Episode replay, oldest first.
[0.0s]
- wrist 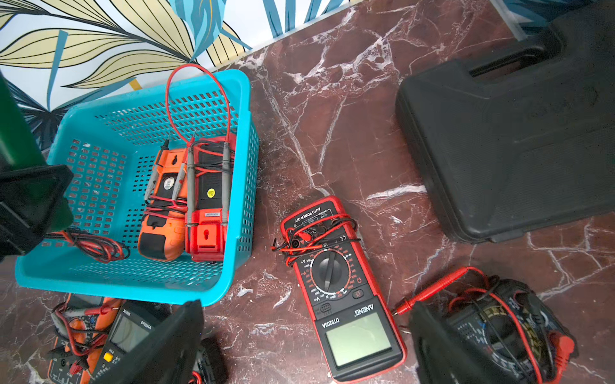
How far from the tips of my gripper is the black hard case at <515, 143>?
254 mm.

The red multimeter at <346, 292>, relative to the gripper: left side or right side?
Right.

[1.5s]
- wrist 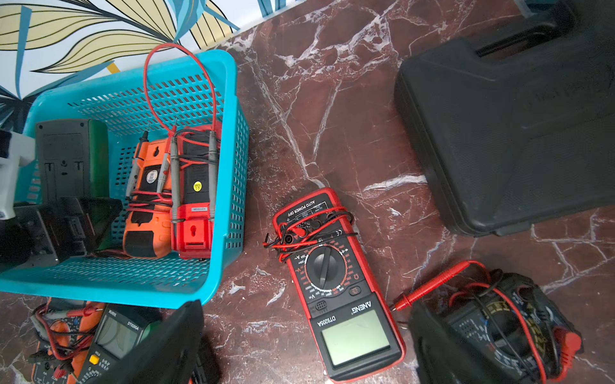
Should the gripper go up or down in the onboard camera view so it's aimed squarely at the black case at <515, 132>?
Up.

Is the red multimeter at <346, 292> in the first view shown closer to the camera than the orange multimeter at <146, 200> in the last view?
Yes.

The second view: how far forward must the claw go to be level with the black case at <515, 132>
135 mm.

